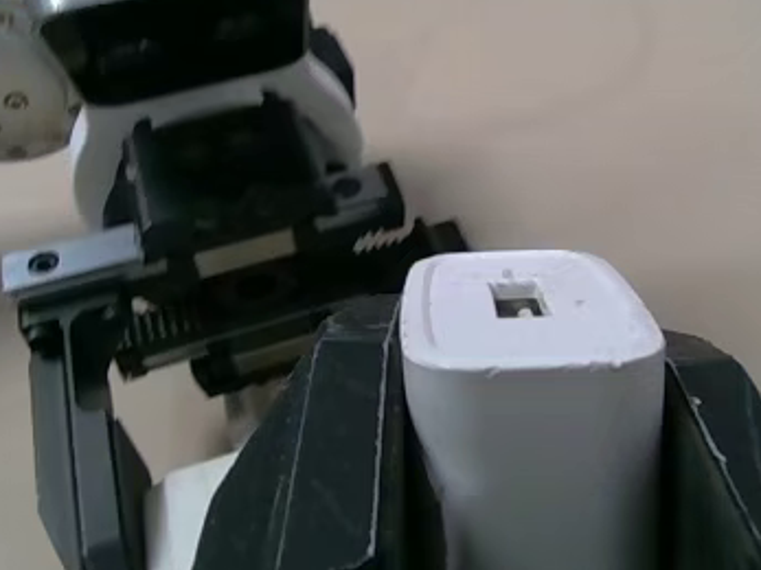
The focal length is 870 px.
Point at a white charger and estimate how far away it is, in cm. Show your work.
Location: (527, 426)
Edge pixels: (435, 487), (655, 495)
Span in pixels = √((655 - 435)² + (495 - 487)²) = 220 px
True span ≈ 1.8 cm
Depth = focal length · true span / span in pixels = 870 · 1.8 / 220 = 7.1 cm
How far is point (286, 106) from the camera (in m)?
0.182
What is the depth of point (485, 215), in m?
0.281
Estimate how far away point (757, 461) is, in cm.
6.5
